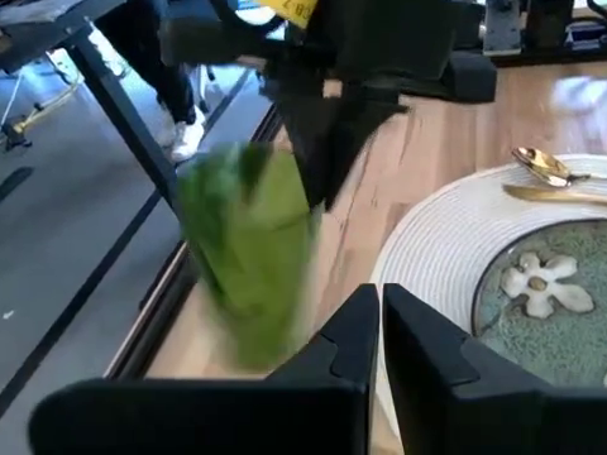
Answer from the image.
more distant: the surface at [30, 116] or the cup at pixel [248, 253]	surface at [30, 116]
sensor-to-surface at [598, 125] distance (cm)	43.6
how much farther the surface at [34, 296] is than the surface at [510, 171] (cm)	136.2
depth difference (the surface at [146, 120] farther than the surface at [452, 116]) (cm)	214.1
